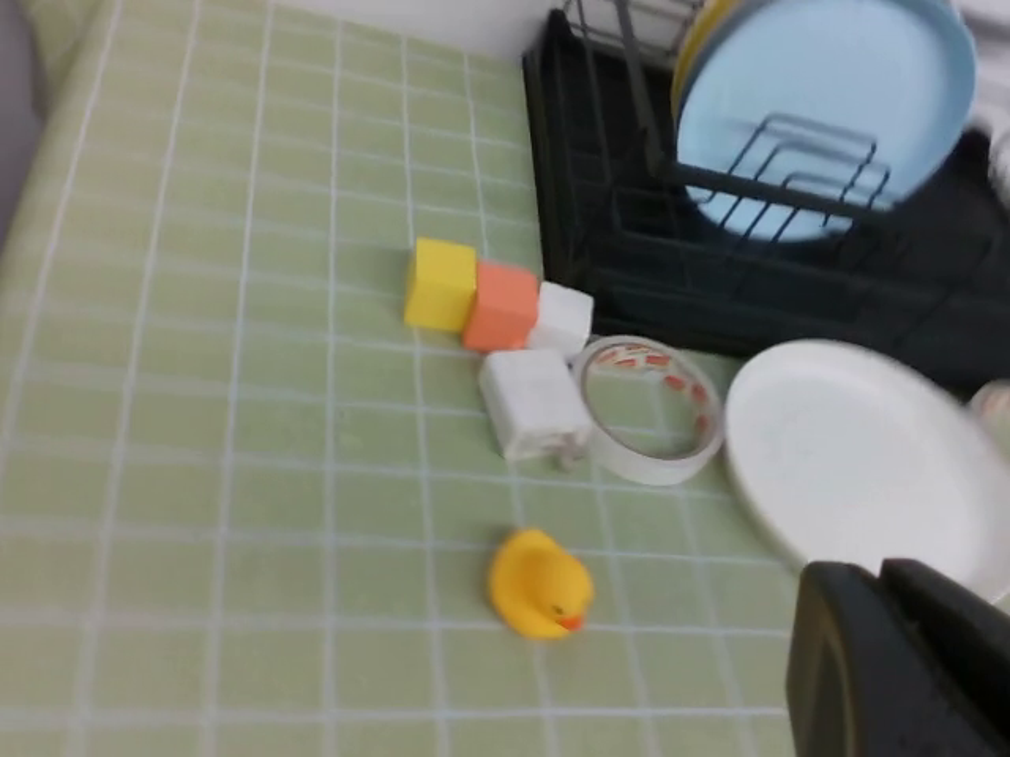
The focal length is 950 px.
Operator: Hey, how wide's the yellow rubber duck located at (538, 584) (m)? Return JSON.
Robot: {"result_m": 0.052}
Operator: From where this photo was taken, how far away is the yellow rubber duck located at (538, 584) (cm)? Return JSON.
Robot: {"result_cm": 42.8}
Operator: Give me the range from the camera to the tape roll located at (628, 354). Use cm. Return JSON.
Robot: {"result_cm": 56.1}
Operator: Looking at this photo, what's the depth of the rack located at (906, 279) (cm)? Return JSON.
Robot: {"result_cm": 69.5}
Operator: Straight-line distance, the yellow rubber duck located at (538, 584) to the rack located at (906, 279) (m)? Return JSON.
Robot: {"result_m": 0.420}
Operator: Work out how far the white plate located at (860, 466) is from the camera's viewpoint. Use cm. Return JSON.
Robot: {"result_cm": 57.4}
